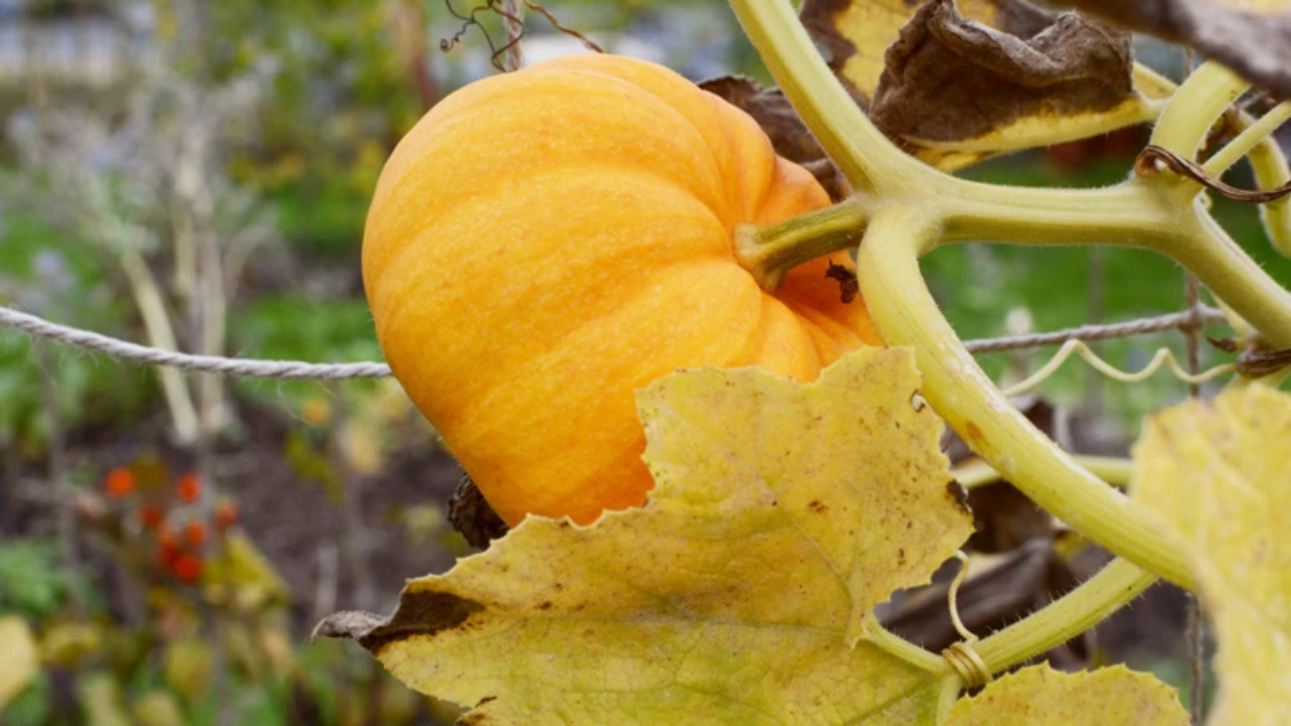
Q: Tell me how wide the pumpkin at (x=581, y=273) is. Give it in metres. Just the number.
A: 0.173
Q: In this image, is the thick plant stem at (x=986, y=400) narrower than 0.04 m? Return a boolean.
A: True
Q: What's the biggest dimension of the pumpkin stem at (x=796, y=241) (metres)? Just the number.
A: 0.053
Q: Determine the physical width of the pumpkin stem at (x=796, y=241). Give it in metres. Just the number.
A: 0.018
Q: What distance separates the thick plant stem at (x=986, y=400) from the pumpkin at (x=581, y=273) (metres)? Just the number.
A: 0.167
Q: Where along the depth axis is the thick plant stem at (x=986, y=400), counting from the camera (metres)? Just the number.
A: 0.682
